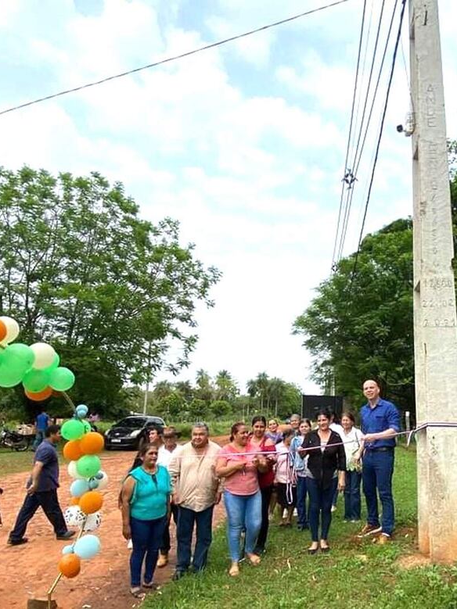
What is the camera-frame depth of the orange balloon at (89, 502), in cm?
489.5
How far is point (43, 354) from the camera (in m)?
4.793
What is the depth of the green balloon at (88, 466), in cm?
501.6
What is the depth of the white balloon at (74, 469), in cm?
513.3
